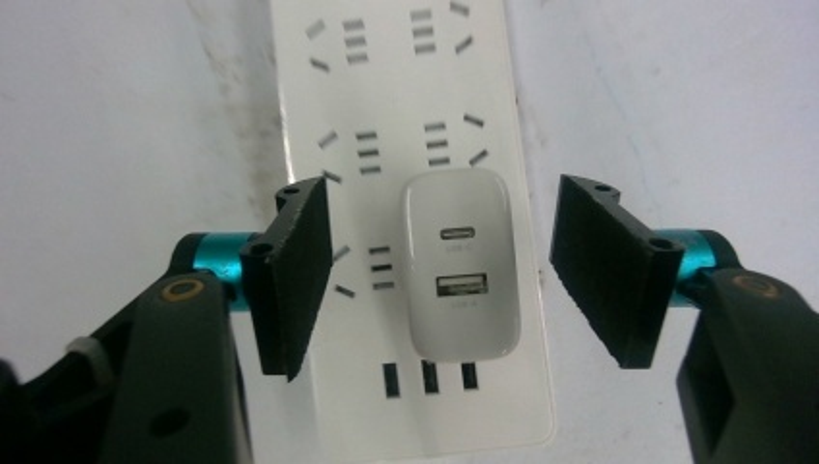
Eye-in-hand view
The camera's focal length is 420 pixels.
Measure longest side of the white USB charger at column 460, row 263. Report lengths in centimeters.
Approx. 6.6 cm
More than 9 cm wide: is that true of the white USB charger at column 460, row 263? Write 1 for yes and 0 for no.
0
Estimate the camera's range to the power strip at column 387, row 116. Report lengths in centimeters.
Approx. 15.1 cm
I want to know how far the power strip at column 387, row 116 is from the white USB charger at column 460, row 263. Report lengths in centimeters.
Approx. 5.9 cm
